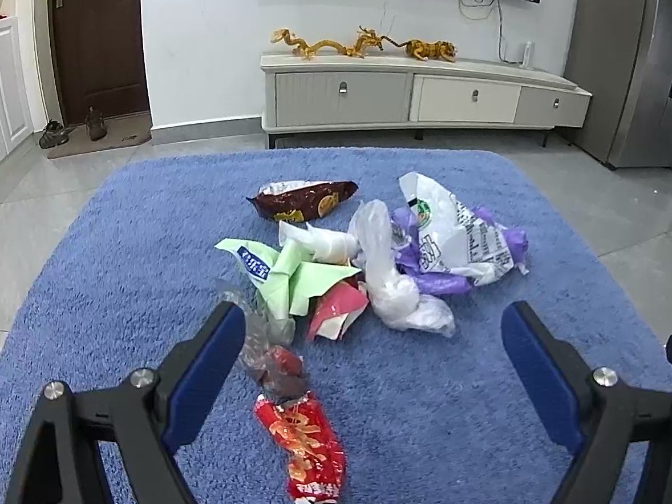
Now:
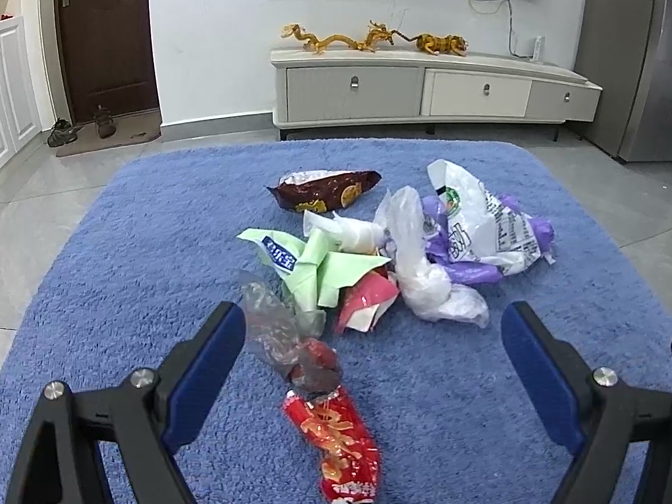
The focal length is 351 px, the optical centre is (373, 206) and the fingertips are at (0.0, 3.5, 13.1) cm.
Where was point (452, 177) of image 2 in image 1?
[423, 189]
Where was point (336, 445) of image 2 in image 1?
[301, 447]
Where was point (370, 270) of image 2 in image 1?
[340, 280]
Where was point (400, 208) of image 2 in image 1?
[368, 220]
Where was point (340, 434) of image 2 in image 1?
[307, 437]
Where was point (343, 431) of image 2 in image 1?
[310, 434]
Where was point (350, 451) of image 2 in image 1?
[315, 453]
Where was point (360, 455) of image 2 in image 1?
[325, 457]
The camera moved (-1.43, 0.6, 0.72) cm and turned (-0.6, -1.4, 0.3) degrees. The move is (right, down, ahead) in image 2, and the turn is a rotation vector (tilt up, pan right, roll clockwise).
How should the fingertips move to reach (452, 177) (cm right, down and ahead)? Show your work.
In image 1: (423, 189)
Lens distortion: too large to triangulate
Depth by eye ≈ 25.9 cm
Right of the camera = (x − centre x) × depth / focal length = (452 − 373) × 25.9 / 351 = 5.8 cm
Down from the camera = (y − centre y) × depth / focal length = (177 − 206) × 25.9 / 351 = -2.1 cm
Offset = (right, down, depth) − fingertips = (5.8, -2.1, 25.9) − (0.0, 3.5, 13.1) = (5.8, -5.6, 12.8) cm
If I closed now, would that point be between the fingertips? no
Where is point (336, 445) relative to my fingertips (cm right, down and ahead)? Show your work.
In image 1: (301, 447)
Lens distortion: too large to triangulate
Depth by eye ≈ 13.7 cm
Right of the camera ≈ -1.8 cm
Down from the camera ≈ 11.2 cm
Offset = (right, down, depth) − fingertips = (-1.8, 11.2, 13.7) − (0.0, 3.5, 13.1) = (-1.8, 7.7, 0.6) cm
If I closed now, would that point be between the fingertips? no
